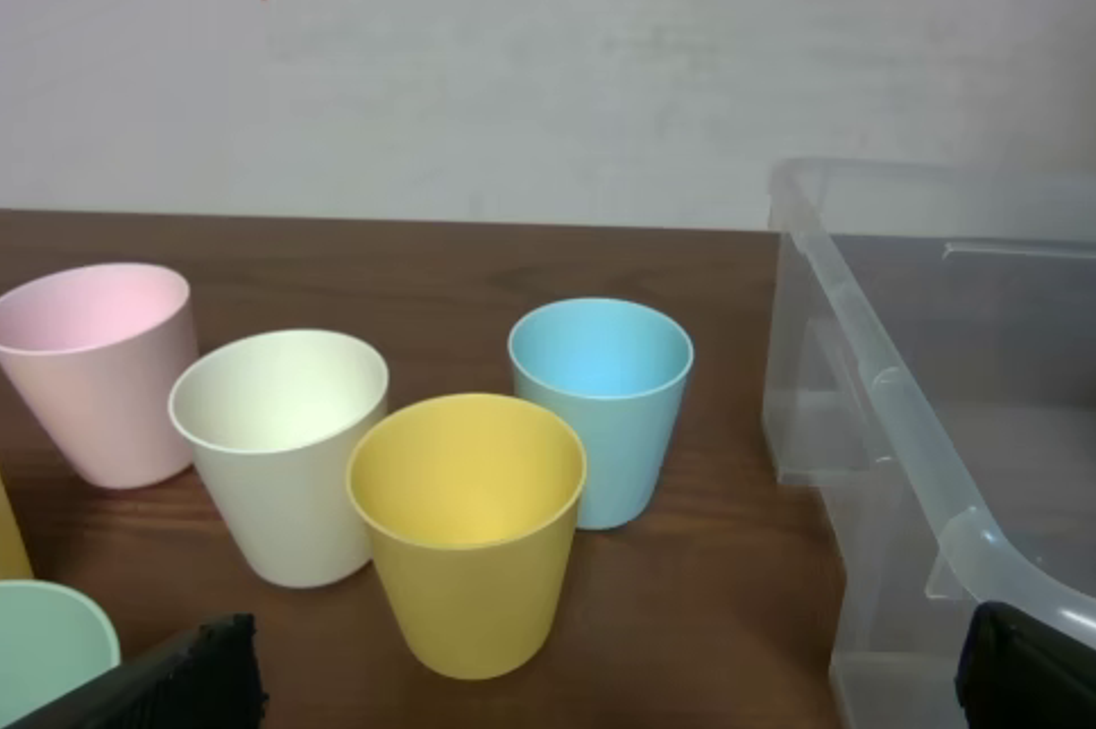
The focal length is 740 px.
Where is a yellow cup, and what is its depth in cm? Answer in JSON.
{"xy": [467, 467], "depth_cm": 27.9}
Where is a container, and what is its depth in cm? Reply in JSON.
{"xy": [995, 297], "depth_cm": 37.6}
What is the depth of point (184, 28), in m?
0.512
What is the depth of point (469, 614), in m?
0.238
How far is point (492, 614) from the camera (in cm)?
24.1
